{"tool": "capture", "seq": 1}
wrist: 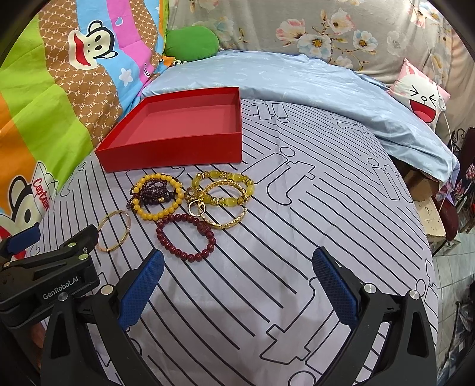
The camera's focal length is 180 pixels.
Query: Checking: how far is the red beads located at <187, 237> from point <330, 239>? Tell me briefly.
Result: Around 160 millimeters.
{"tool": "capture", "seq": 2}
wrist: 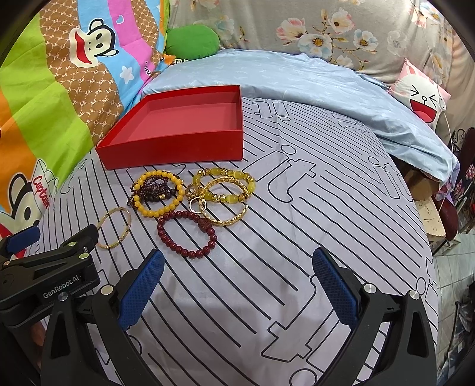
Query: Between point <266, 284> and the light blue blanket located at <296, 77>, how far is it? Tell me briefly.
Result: Approximately 641 millimeters.
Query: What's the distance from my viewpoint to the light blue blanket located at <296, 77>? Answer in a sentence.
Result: It's 513 millimeters away.
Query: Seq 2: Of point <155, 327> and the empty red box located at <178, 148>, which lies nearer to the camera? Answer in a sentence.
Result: Pretty sure it's point <155, 327>.
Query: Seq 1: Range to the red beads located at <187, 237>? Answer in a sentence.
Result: The depth is 194 millimeters.
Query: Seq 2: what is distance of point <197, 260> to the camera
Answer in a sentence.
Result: I'd estimate 175 millimeters.
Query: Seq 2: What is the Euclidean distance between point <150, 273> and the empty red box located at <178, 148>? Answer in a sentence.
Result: The distance is about 196 millimeters.
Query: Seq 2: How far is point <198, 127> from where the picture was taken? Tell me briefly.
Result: Depth: 332 millimeters.
